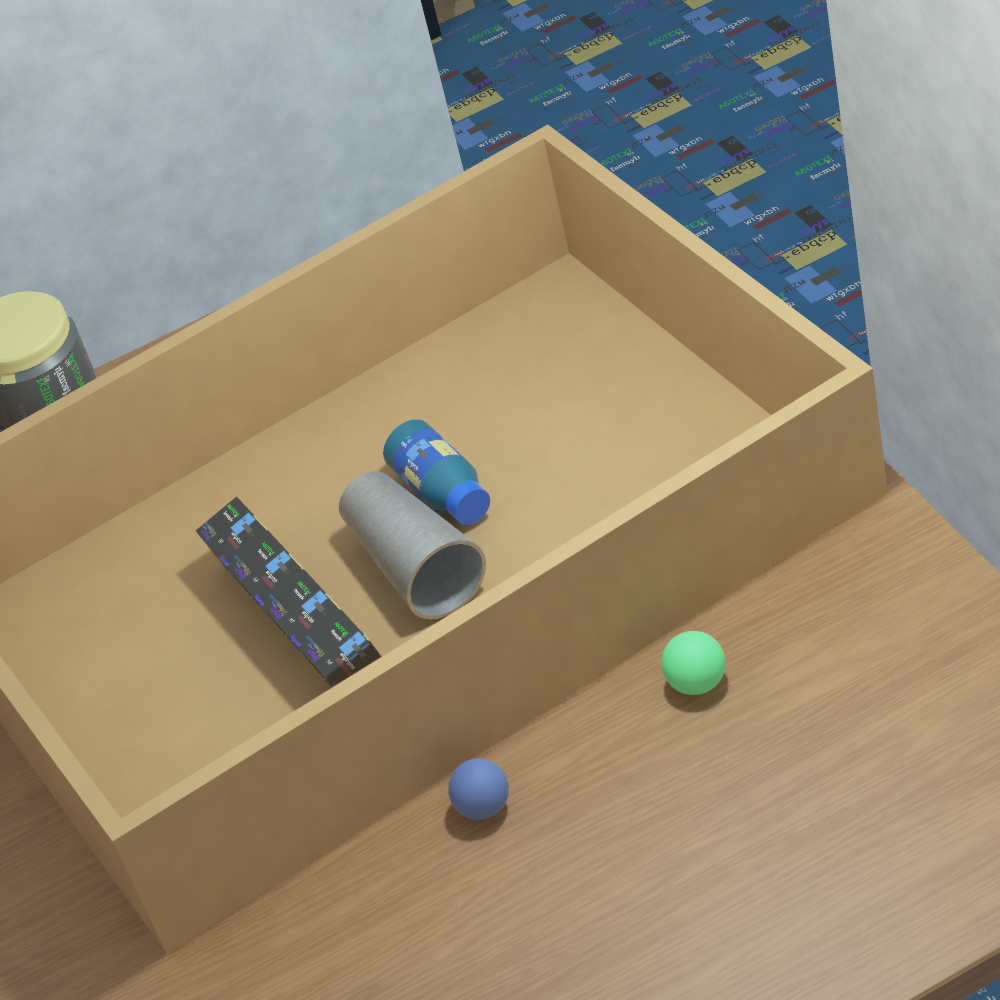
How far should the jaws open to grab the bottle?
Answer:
0.04 m
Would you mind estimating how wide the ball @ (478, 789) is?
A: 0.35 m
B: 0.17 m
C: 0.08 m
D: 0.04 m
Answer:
D: 0.04 m
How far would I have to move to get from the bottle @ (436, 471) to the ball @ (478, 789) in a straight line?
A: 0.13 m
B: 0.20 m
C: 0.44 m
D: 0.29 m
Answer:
D: 0.29 m
